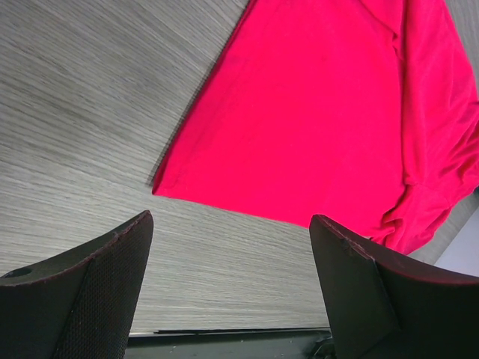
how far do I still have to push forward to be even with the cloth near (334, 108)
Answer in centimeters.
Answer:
approximately 14.7cm
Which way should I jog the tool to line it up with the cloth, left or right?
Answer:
right
